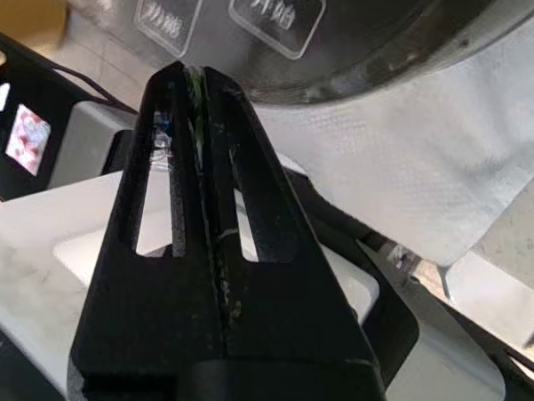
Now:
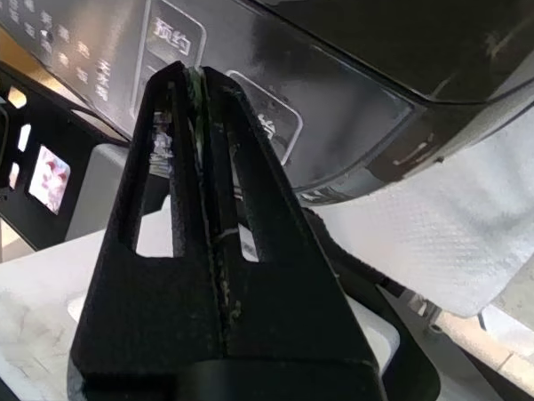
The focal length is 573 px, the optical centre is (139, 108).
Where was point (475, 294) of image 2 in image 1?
[456, 241]
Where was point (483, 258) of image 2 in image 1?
[466, 203]
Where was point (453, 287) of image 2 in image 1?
[434, 234]
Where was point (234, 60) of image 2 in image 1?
out of view
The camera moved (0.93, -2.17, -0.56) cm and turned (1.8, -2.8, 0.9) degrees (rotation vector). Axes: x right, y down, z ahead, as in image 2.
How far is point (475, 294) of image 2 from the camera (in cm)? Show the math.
Match in image 1: (456, 241)
Lens distortion: too large to triangulate
Depth ~ 31.5 cm
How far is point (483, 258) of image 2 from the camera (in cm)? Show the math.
Match in image 1: (466, 203)
Lens distortion: small
Corrected for the turn = (466, 203) rotated by (-1.8, 2.8, -0.9) degrees = (508, 219)
Disparity in y = 219 - 258 = -39 px
Pixels from centre = 219 - 108 = 111 px
Depth = (focal length * move down - pixels from centre * move ahead) / disparity = (573 * (-2.17) - 111 * (-0.56)) / (-39) = (-1243.41 - (-62.16)) / (-39) = -1181.25 / (-39) = 30.3 cm
